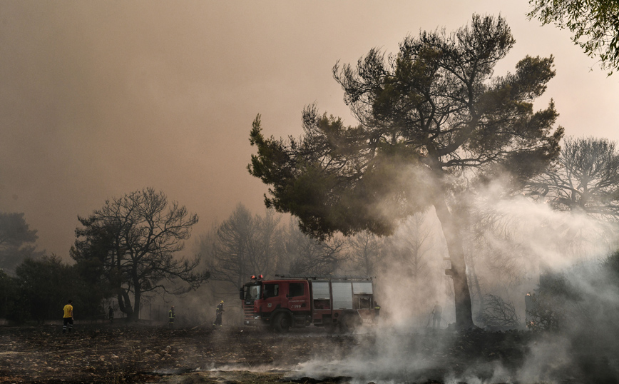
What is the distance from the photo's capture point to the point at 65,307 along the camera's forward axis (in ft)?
75.2

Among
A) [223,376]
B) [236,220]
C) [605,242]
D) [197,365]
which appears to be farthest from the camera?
[236,220]

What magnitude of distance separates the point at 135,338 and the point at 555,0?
18579mm

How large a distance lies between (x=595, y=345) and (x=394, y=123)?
40.6 ft

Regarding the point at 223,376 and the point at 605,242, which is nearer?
the point at 223,376

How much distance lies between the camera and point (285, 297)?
22.2 m

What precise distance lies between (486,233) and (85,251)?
1278 inches

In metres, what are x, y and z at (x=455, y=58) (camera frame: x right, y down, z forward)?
(6.42, -5.88, 19.47)

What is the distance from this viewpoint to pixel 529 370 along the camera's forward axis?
29.3 ft

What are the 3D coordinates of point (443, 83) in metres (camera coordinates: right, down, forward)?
(6.13, -4.96, 20.19)

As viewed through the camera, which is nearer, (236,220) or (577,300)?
(577,300)

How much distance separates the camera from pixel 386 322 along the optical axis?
26.7 metres

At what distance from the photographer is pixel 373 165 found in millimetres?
18344

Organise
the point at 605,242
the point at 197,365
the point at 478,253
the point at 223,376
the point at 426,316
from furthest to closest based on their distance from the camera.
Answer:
the point at 426,316, the point at 478,253, the point at 605,242, the point at 197,365, the point at 223,376

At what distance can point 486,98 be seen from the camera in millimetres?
18734

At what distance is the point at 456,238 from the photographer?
1959cm

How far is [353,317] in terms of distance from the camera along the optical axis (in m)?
23.5

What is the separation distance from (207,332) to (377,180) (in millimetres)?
12140

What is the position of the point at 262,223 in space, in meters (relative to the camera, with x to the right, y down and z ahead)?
(-6.51, 4.26, 60.75)

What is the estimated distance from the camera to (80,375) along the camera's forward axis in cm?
935

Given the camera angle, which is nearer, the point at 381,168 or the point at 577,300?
the point at 577,300

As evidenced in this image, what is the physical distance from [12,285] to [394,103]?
26.1 m

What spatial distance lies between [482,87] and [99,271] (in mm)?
33027
